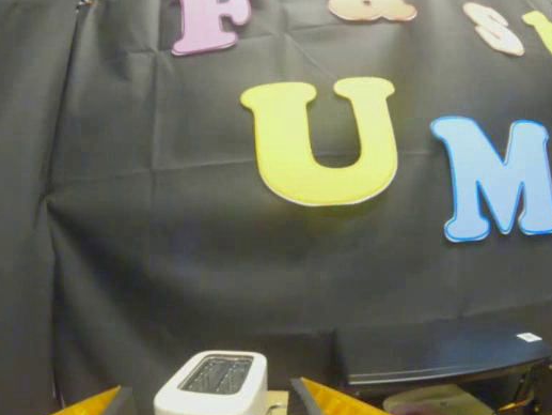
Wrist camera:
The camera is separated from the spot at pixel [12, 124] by 24.1 inches.
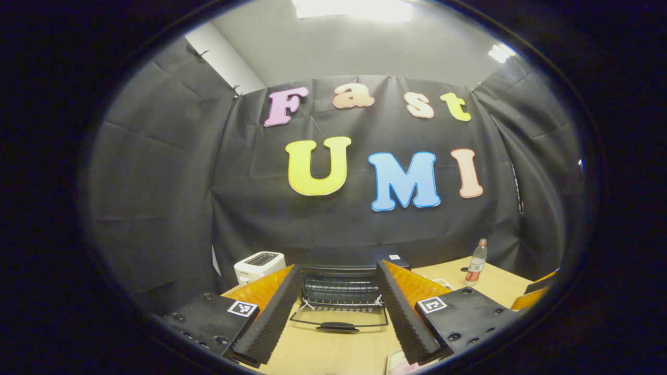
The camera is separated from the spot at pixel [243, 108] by 40.0 inches.
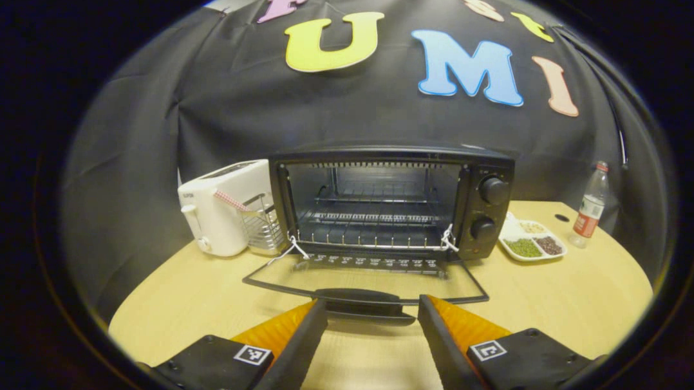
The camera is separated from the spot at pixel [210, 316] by 8.2 inches.
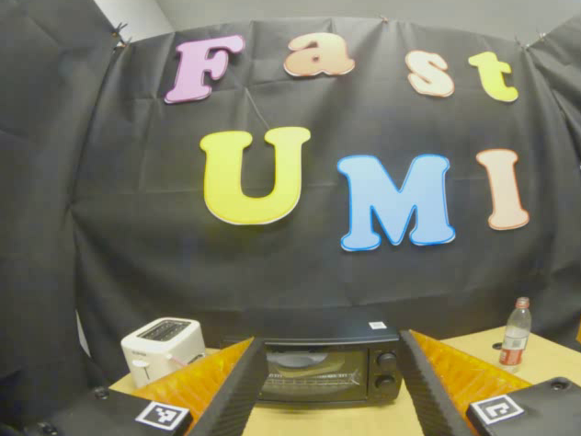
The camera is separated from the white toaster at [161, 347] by 20.4 inches.
